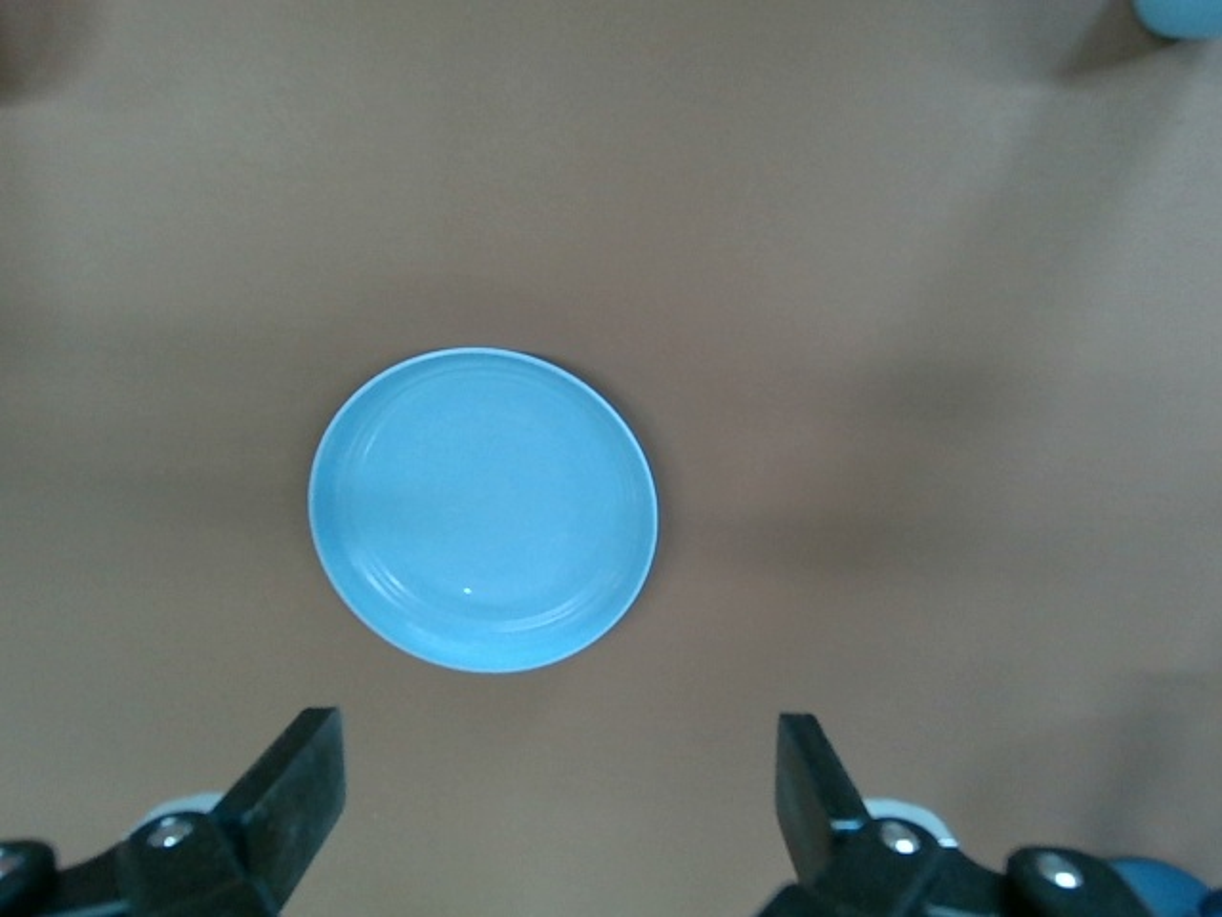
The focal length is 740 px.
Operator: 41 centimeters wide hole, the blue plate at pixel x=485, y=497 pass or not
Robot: yep
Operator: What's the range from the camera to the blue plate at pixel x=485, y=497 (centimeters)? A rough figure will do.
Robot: 44
